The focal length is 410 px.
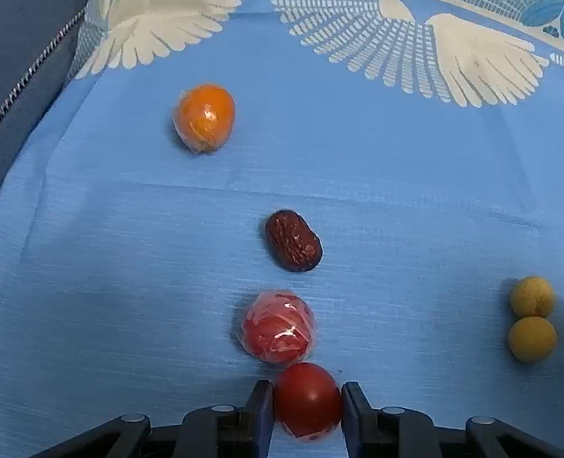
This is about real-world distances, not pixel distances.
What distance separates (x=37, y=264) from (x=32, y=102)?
0.140 metres

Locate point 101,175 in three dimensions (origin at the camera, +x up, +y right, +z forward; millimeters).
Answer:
(36, -111, 237)

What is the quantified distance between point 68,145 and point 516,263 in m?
0.296

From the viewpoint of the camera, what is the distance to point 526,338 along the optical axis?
0.187 meters

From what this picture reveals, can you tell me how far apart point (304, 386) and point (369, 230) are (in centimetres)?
11.5

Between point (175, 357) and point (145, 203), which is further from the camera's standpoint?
point (145, 203)

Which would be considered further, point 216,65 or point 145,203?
point 216,65

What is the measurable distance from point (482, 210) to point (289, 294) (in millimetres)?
145

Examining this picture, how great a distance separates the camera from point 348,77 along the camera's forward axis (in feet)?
1.000

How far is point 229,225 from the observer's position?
8.81 inches

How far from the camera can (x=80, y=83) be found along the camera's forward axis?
292mm

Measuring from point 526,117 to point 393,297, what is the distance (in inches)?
8.75

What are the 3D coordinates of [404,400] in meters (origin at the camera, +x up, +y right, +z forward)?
(-0.081, 0.058, 0.178)

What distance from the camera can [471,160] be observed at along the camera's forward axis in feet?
0.873

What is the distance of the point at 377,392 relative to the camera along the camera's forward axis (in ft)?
0.588

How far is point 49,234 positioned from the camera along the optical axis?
0.212 m

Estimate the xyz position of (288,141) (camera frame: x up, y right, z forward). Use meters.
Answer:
(0.057, 0.004, 0.263)

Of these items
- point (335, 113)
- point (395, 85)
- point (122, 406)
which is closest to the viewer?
point (122, 406)

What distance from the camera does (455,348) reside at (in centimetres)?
19.4

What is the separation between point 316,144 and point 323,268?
8.9 cm

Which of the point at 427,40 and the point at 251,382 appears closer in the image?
the point at 251,382

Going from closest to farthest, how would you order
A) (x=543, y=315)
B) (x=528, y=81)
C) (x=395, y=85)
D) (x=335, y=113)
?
(x=543, y=315) → (x=335, y=113) → (x=395, y=85) → (x=528, y=81)

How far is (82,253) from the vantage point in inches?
8.15
